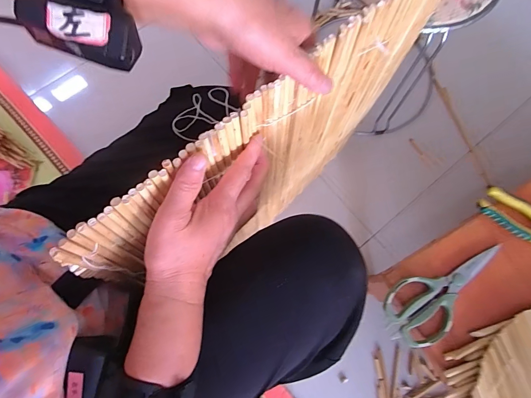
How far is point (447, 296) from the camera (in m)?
0.47
